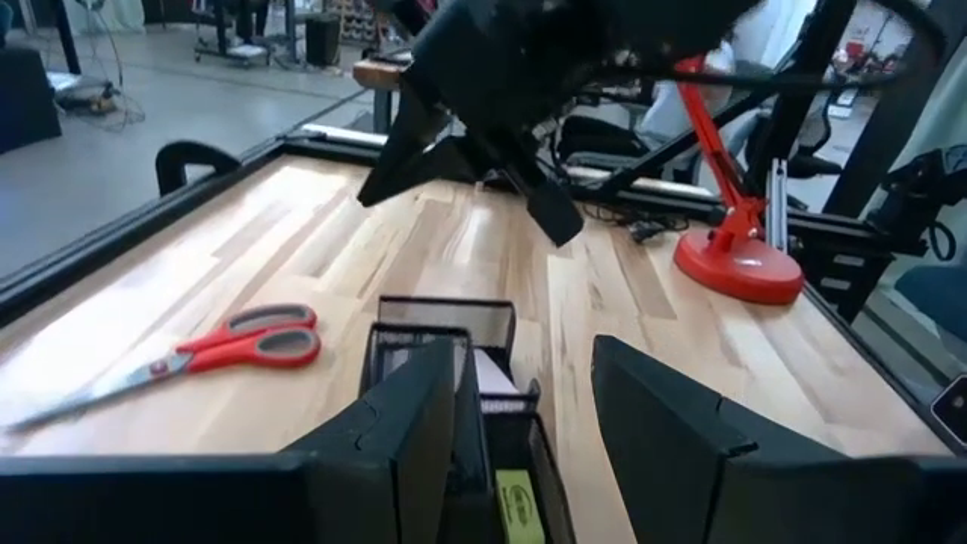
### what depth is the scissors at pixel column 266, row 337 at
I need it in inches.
14.6

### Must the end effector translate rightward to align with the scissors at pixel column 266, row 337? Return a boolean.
false

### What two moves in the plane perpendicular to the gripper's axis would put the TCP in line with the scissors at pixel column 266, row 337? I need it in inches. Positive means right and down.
-7.0, 4.5

